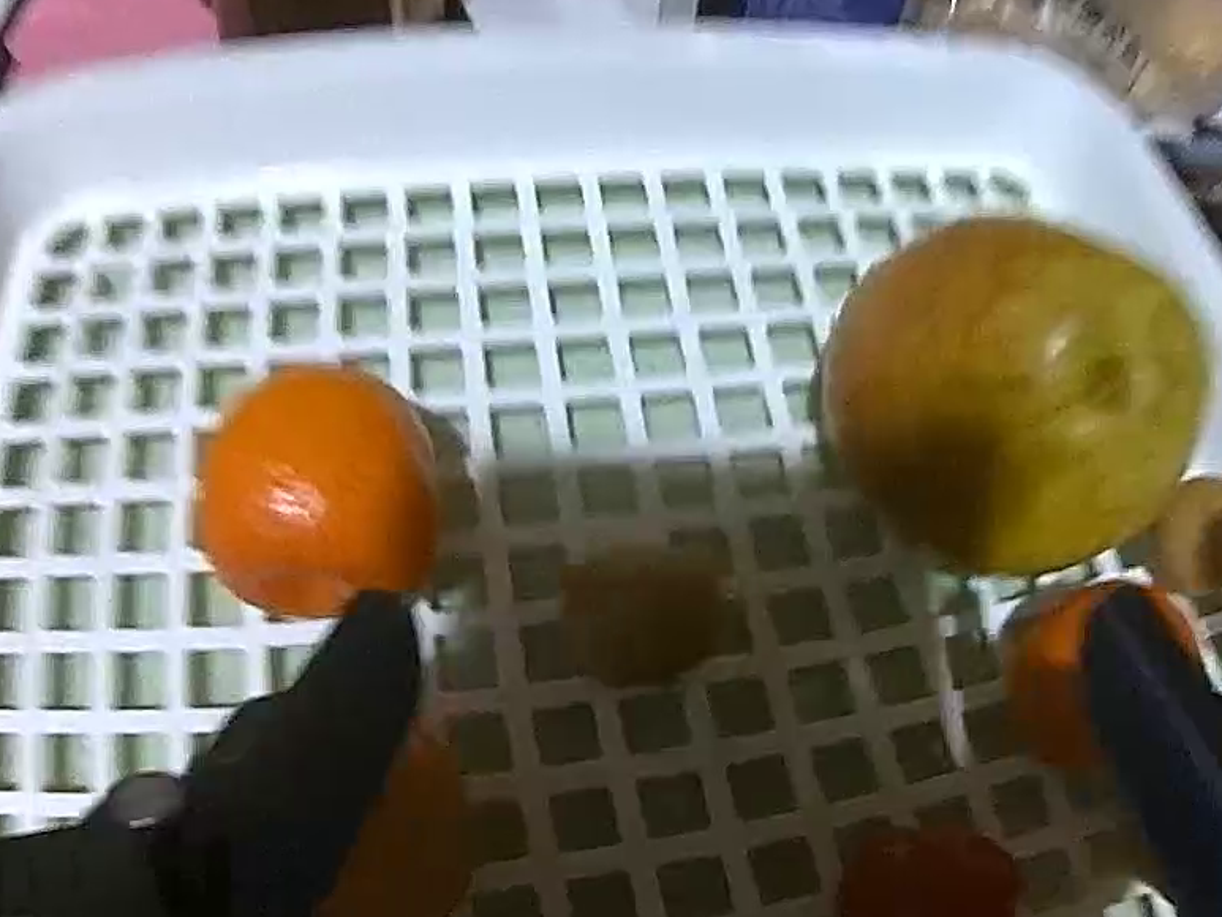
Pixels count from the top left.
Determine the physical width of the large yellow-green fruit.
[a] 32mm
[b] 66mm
b
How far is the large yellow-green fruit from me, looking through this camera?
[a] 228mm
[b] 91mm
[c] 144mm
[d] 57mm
c
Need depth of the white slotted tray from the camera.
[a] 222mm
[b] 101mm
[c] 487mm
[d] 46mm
a
